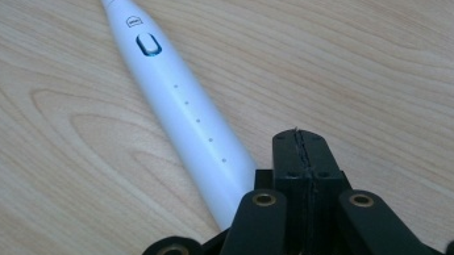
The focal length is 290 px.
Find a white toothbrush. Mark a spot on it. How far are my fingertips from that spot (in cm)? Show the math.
Where the fingertips would meet: pixel (294, 151), depth ≈ 11.2 cm
White toothbrush: pixel (219, 163), depth ≈ 9.5 cm
Forward = object depth - fingertip depth = 9.5 - 11.2 = -1.7 cm
Right of the fingertips ≈ -2.6 cm
Down from the fingertips ≈ 0.3 cm
Distance = √(forward² + right² + down²) = √((-1.7)² + (-2.6)² + 0.3²) = 3.1 cm
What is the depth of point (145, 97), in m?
0.140
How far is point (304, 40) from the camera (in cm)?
16.6
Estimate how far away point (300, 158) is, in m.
0.088
